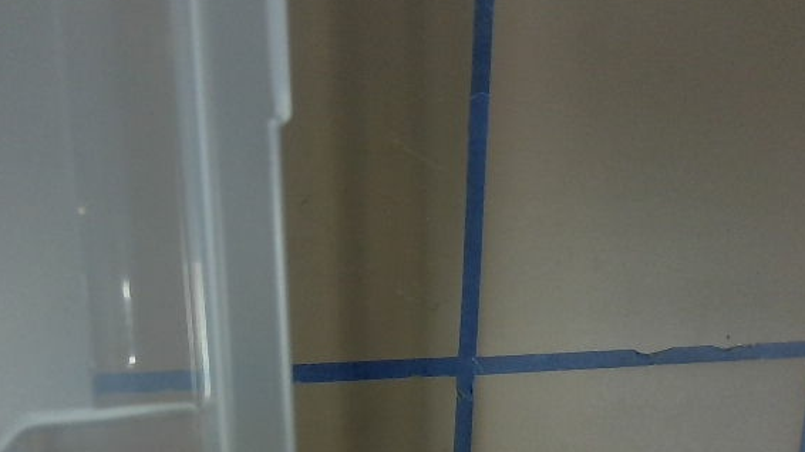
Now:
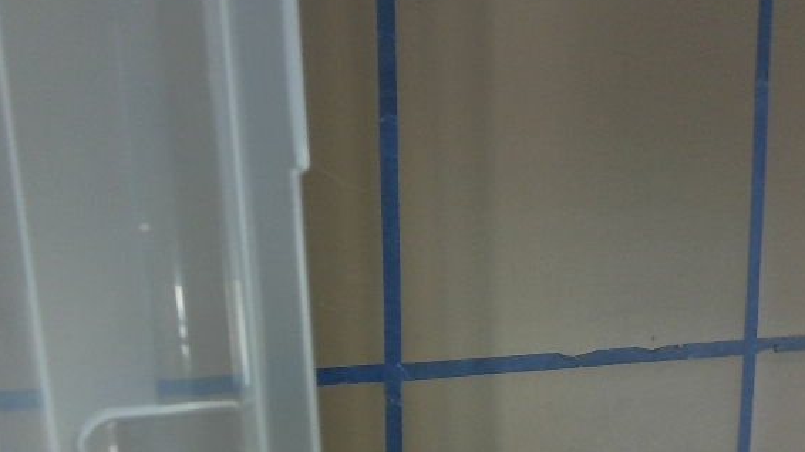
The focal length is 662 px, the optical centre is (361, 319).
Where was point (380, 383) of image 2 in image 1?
[452, 377]
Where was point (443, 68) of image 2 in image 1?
[539, 41]
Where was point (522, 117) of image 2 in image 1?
[616, 98]
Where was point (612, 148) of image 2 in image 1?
[703, 136]
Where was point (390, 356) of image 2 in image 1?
[464, 348]
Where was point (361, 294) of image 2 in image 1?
[439, 282]
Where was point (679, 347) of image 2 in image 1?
[752, 347]
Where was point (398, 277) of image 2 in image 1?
[479, 265]
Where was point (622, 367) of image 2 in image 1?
[695, 366]
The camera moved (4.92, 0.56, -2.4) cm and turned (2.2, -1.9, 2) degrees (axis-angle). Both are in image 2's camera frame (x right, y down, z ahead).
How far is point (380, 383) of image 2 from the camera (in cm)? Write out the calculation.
Match in image 1: (452, 377)
Lens distortion: small
With the camera's turn undone = (452, 377) rotated by (-2.2, 1.9, -2) degrees = (477, 399)
Shift in x = 477 - 380 = 97 px
Pixels from centre = 477 - 361 = 116 px
Depth = (focal length · move right - pixels from centre · move ahead) / shift = (662 · 4.92 - 116 · (-2.4)) / 97 = (3257.04 - (-278.4)) / 97 = 3535.44 / 97 = 36.4 cm
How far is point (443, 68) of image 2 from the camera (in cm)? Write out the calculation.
Match in image 1: (539, 41)
Lens distortion: small
With the camera's turn undone = (539, 41) rotated by (-2.2, 1.9, -2) degrees = (550, 62)
Shift in x = 550 - 443 = 107 px
Pixels from centre = 550 - 361 = 189 px
Depth = (focal length · move right - pixels from centre · move ahead) / shift = (662 · 4.92 - 189 · (-2.4)) / 107 = (3257.04 - (-453.6)) / 107 = 3710.64 / 107 = 34.7 cm
